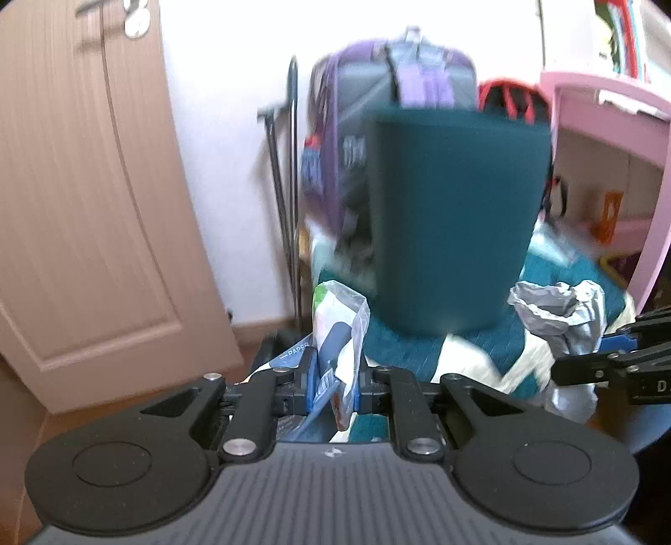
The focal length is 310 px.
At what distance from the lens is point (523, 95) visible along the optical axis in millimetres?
586

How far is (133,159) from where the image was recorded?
1.662 feet

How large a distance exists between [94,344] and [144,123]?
1.934 ft

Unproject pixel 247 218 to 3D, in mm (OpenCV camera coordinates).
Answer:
(-211, -147, 758)

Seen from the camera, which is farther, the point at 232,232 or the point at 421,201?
the point at 232,232

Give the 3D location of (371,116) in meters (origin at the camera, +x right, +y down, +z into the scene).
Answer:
(0.040, -0.164, 0.290)

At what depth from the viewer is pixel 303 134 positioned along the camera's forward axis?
630 mm

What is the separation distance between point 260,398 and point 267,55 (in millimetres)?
704

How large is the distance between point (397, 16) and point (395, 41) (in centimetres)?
24.9

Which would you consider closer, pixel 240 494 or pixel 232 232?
pixel 240 494

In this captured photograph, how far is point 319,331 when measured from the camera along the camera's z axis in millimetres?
127

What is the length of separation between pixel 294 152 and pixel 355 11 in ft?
1.22

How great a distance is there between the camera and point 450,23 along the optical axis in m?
0.53

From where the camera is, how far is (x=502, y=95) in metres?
0.59

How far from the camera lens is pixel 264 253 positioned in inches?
32.38

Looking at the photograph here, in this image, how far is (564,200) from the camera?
0.66 metres

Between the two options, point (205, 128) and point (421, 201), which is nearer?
point (421, 201)

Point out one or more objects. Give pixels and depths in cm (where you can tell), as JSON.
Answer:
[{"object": "paper wad", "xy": [557, 305], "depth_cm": 17.3}, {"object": "pink shelf", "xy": [607, 138]}, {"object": "dark teal bin", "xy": [453, 218], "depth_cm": 30.6}, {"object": "beige door", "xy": [84, 209], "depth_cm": 50.4}, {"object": "clear plastic wrapper", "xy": [341, 323]}]
